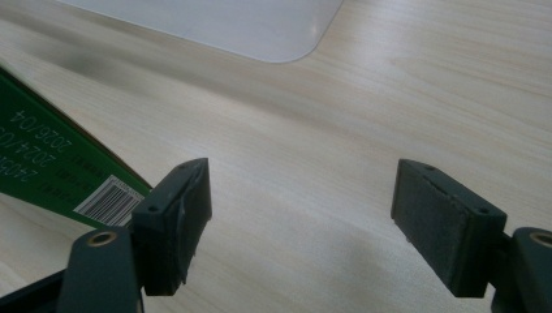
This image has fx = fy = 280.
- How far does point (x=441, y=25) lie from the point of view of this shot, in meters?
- approx. 0.200 meters
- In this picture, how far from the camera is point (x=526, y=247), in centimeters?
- approx. 6.0 centimeters
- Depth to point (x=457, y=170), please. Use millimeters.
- approx. 146 millimeters
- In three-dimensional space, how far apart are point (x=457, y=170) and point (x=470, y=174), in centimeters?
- approx. 0.6 centimeters
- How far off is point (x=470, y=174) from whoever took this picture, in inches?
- approx. 5.7 inches
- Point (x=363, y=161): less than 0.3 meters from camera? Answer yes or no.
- yes
